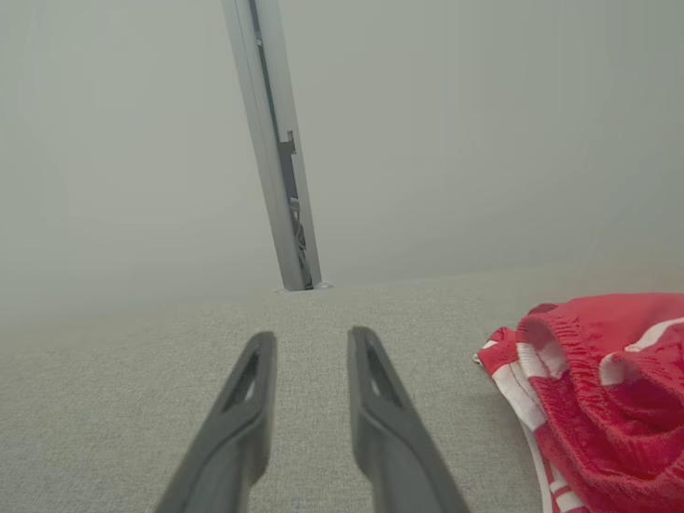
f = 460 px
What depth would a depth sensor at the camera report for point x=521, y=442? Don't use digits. Two hundred fifty-five millimetres.
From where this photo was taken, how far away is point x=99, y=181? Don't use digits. Seven hundred six millimetres.
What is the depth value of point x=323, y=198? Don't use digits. Seven hundred twenty-six millimetres.
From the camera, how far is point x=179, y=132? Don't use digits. Six hundred seventy-six millimetres.
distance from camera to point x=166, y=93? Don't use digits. Six hundred fifty-three millimetres.
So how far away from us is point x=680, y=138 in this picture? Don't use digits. Six hundred sixty-seven millimetres.
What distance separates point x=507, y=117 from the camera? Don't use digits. Six hundred sixty-seven millimetres.
